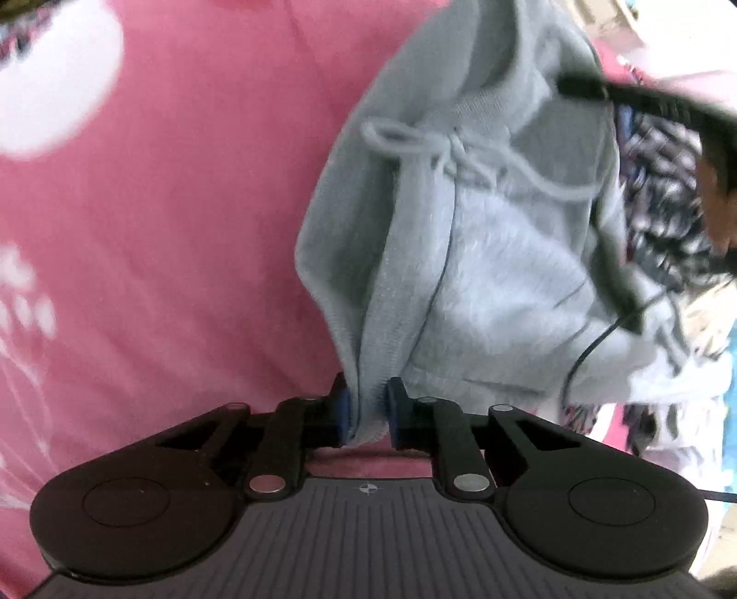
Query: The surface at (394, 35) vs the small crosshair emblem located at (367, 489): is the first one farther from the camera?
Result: Yes.
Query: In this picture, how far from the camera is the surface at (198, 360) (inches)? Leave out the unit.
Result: 5.5
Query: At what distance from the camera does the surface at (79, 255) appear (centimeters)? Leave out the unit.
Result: 10.8
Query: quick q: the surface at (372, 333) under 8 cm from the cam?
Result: No.
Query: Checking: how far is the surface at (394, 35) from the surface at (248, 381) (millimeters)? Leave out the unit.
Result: 230
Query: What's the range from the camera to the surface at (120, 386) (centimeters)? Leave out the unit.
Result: 12.0
